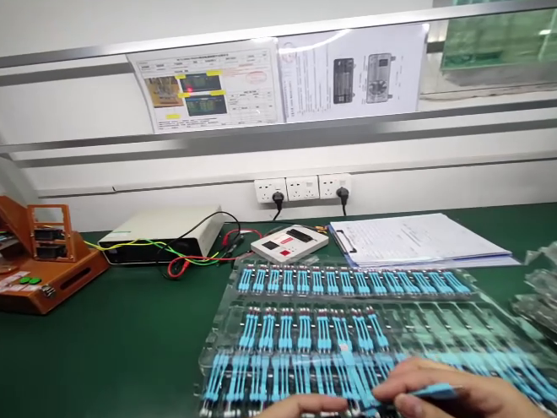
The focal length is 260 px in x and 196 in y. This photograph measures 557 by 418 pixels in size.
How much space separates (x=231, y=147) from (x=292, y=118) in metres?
0.230

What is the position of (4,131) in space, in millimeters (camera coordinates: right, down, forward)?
(-690, -257, 635)

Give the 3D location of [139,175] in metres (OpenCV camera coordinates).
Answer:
(-0.437, -0.137, 0.810)

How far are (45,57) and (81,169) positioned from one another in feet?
1.518

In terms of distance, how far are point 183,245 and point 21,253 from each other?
385 millimetres

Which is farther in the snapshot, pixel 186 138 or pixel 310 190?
pixel 310 190

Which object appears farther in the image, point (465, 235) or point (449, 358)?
point (465, 235)

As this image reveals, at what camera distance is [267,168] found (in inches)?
30.65

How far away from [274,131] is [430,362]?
643mm

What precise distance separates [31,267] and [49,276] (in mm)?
81

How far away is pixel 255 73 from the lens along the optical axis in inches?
20.81

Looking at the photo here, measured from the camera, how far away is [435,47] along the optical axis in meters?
0.634

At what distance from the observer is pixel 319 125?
0.671 metres

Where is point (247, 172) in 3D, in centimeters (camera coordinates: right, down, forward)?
(-9.2, -14.2, 76.8)

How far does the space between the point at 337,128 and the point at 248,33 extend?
0.331 m

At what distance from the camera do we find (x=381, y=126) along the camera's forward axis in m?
0.686

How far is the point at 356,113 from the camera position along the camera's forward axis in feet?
1.908

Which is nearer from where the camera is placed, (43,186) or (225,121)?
(225,121)

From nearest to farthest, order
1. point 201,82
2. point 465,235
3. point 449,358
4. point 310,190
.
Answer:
1. point 449,358
2. point 201,82
3. point 465,235
4. point 310,190

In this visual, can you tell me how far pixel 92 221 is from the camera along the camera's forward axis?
106.0cm

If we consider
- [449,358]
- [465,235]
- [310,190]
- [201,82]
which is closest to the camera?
[449,358]

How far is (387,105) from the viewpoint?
1.879 ft

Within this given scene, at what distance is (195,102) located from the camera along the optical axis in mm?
569
